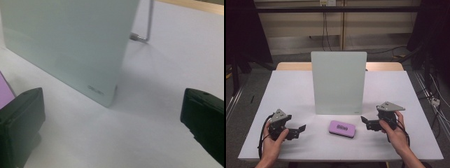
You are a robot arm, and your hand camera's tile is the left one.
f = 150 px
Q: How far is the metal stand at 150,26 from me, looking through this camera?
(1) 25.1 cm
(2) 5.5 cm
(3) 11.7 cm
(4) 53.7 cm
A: 1
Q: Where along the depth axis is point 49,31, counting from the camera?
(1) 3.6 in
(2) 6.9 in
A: 2
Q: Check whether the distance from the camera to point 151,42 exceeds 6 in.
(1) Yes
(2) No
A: 1
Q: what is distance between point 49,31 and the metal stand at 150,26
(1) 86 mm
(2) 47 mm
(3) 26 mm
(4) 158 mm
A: 4
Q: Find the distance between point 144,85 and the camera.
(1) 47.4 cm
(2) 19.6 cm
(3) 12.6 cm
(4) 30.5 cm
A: 2
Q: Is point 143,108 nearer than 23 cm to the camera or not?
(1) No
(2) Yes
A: 2
